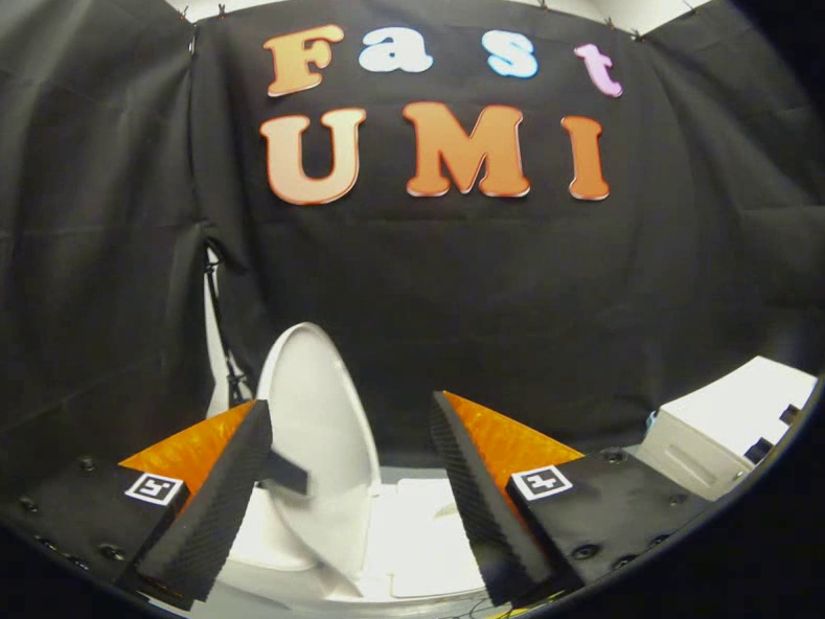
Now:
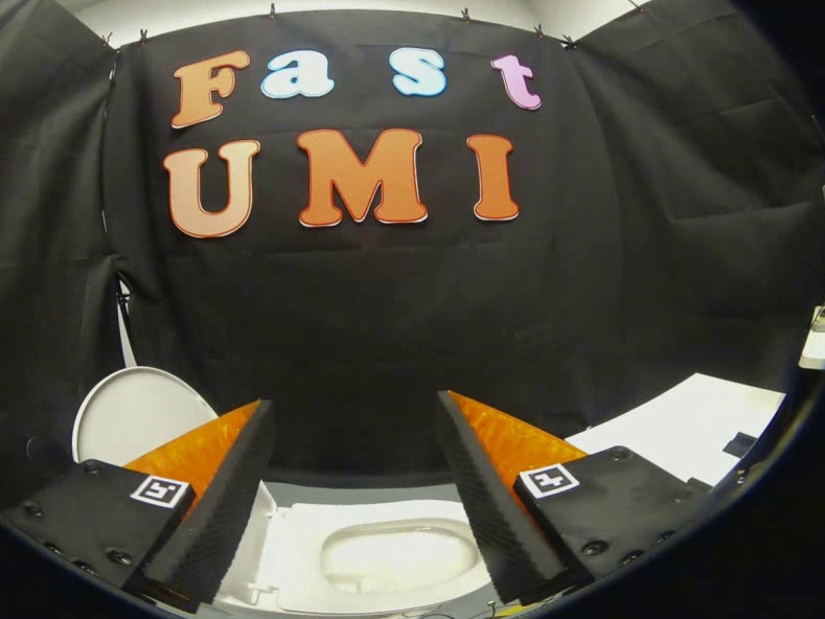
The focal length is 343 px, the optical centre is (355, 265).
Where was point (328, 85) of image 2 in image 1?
[427, 61]
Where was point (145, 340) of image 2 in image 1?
[230, 311]
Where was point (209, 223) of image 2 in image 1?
[312, 189]
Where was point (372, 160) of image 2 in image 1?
[477, 133]
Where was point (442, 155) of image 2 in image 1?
[539, 133]
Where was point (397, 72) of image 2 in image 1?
[491, 53]
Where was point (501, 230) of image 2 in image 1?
[592, 209]
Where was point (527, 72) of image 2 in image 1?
[607, 61]
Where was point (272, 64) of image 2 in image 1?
[366, 39]
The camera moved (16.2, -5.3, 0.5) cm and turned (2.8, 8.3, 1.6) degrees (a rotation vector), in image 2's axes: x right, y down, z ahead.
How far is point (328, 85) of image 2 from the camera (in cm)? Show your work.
Match in image 1: (427, 61)
Lens distortion: too large to triangulate
Depth by eye ≈ 93.0 cm
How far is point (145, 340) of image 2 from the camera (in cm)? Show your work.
Match in image 1: (230, 311)
Lens distortion: too large to triangulate
Depth by eye ≈ 101.7 cm
